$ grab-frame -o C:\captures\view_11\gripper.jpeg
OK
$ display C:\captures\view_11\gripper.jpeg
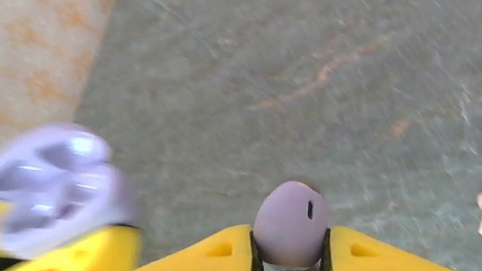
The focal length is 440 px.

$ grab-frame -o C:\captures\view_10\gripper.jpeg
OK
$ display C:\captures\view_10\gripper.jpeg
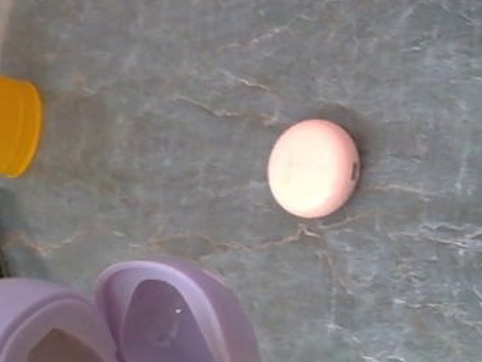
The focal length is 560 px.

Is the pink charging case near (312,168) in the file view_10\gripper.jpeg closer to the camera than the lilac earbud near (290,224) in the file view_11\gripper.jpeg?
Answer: No
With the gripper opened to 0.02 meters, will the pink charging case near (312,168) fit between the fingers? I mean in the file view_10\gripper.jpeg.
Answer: No
